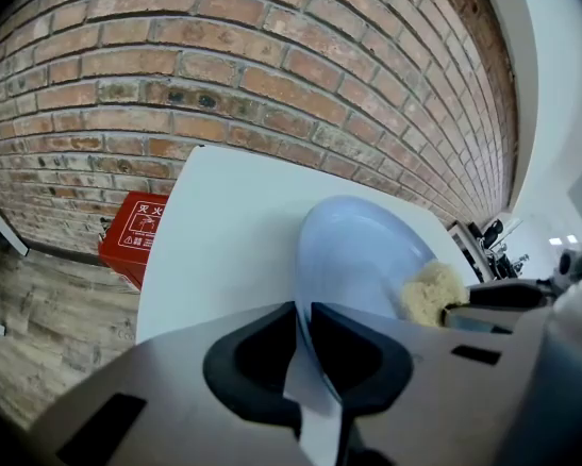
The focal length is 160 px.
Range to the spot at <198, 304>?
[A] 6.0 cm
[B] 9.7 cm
B
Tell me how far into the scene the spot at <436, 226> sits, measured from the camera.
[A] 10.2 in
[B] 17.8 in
B
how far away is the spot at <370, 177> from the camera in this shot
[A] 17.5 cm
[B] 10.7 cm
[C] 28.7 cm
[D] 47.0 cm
D
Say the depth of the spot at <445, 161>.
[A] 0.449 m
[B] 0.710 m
A
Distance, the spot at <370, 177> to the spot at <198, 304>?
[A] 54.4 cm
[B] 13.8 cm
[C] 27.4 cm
A
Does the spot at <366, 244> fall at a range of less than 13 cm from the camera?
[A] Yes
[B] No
B
